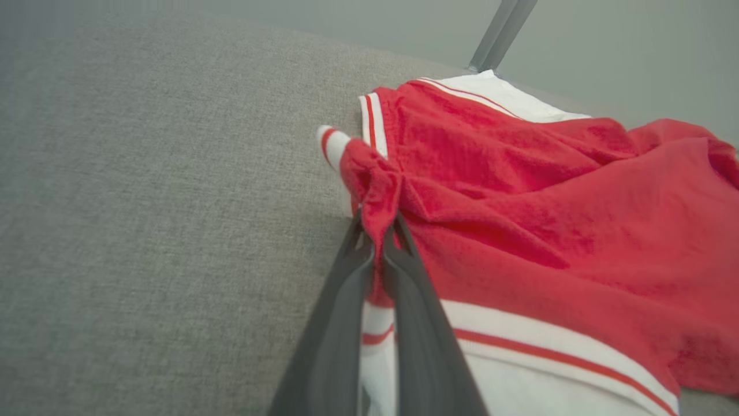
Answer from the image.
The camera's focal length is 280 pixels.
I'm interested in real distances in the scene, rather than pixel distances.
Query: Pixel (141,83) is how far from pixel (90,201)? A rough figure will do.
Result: As the crow flies, pixel (90,201) to pixel (141,83) is 87 millimeters.
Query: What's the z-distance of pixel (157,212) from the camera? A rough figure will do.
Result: The camera is separated from pixel (157,212) by 121 millimeters.
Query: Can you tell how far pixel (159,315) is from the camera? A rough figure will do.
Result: Relative to the camera, pixel (159,315) sits at a depth of 100 millimeters.
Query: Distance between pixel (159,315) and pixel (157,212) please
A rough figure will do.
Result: The vector from pixel (159,315) to pixel (157,212) has a length of 45 millimeters.
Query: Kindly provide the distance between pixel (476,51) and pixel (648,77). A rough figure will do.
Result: The segment joining pixel (476,51) and pixel (648,77) has a length of 405 millimeters.
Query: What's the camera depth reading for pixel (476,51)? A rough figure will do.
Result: The camera depth at pixel (476,51) is 569 millimeters.
